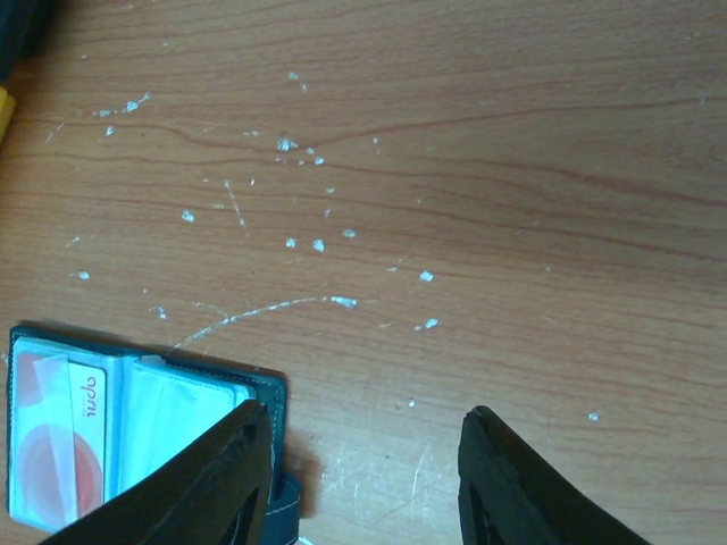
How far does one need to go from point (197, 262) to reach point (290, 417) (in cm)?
7.9

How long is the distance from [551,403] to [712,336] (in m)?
0.055

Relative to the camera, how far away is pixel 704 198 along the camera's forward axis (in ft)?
0.461

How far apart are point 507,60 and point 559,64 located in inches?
0.69

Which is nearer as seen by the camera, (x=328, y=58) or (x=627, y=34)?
(x=627, y=34)

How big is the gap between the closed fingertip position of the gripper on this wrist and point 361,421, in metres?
0.088

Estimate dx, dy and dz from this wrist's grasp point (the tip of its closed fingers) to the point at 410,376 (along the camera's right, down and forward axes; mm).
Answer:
(17, 8, 77)

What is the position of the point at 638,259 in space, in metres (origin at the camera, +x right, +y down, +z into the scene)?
(0.092, -0.004, 0.147)

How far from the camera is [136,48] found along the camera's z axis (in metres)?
0.201

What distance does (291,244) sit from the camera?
0.184 m

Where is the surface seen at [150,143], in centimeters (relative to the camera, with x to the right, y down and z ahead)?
(-9.7, -5.8, 20.2)

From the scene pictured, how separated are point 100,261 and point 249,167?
9.3cm

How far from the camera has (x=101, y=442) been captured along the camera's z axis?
0.205 m

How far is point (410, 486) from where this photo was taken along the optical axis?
0.175 m

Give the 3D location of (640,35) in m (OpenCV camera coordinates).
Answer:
(0.090, -0.076, 0.143)

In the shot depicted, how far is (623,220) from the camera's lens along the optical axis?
148mm

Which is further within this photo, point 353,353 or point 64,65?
point 64,65

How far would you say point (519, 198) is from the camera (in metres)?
0.157

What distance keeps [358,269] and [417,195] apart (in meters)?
0.037

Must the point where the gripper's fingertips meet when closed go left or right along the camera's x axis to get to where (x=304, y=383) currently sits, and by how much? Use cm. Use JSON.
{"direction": "left", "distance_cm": 2.6}

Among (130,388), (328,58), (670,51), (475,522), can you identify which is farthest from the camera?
(130,388)

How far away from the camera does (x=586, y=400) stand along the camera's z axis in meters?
0.154

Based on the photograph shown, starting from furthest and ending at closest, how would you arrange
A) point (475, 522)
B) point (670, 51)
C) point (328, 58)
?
point (328, 58), point (670, 51), point (475, 522)

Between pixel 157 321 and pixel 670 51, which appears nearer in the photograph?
pixel 670 51

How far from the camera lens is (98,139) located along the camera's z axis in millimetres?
211

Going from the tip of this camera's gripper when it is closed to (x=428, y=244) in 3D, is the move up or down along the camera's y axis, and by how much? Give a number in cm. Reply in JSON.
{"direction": "up", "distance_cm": 4.2}

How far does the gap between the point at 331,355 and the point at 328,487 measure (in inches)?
2.22
